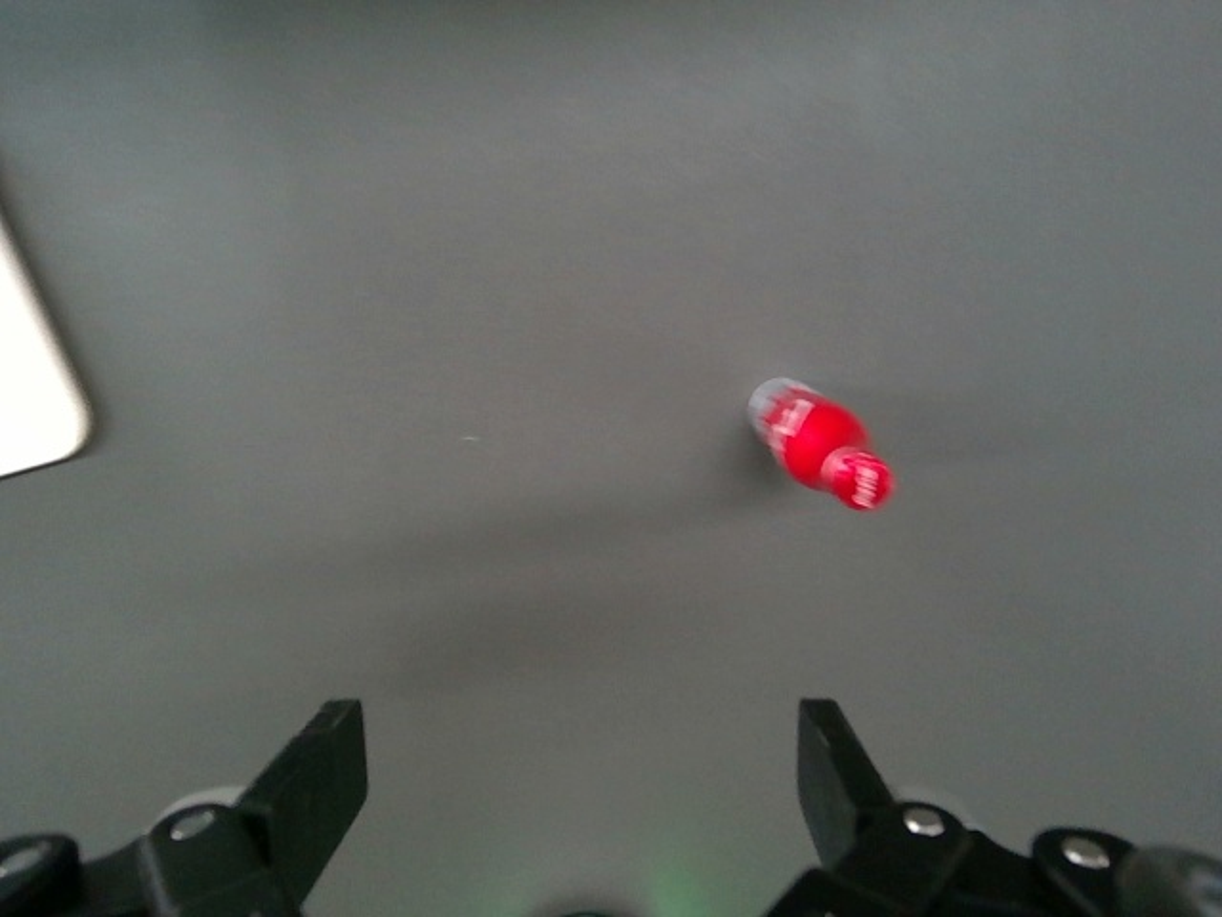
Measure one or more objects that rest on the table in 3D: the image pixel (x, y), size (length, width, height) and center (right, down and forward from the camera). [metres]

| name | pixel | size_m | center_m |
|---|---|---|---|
| red bottle | [812, 436] | [0.044, 0.041, 0.188] | [0.118, -0.018, 0.446] |

